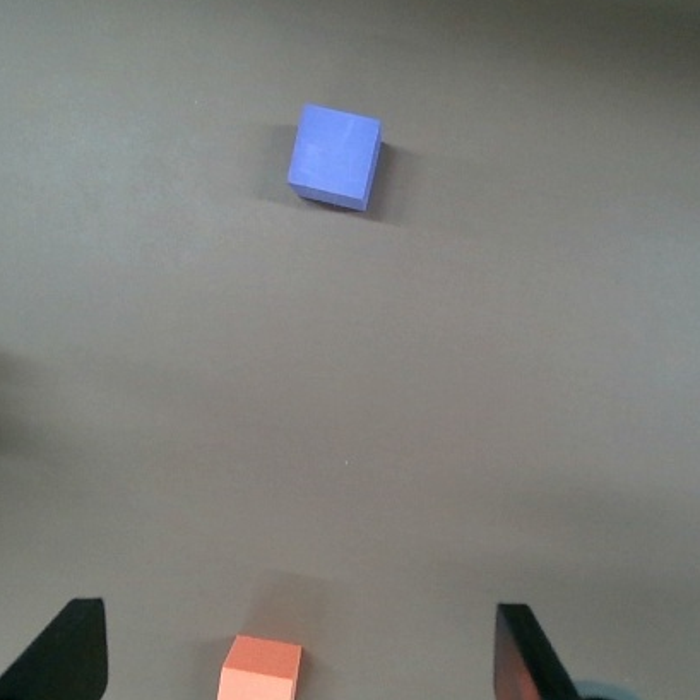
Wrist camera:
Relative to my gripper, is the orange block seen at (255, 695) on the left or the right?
Left.

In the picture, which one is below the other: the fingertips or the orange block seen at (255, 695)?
The orange block seen at (255, 695).

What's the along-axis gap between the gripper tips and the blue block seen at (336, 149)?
353 millimetres.

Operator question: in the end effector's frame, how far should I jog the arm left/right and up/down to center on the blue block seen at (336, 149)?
Right 4 millimetres, up 187 millimetres.

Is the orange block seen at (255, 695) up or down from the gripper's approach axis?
Down.

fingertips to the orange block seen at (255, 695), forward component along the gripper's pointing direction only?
355 millimetres.

